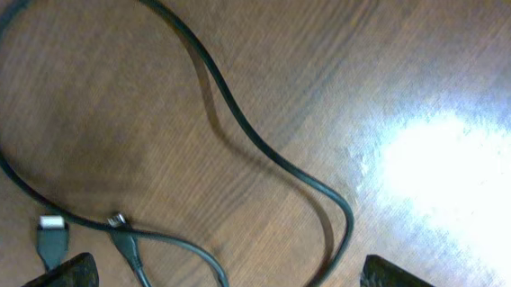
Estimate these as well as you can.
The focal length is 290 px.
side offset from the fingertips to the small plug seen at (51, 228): Left: 13.4 cm
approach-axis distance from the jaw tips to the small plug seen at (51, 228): 10.4 cm
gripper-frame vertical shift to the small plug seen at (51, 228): Down: 6.5 cm
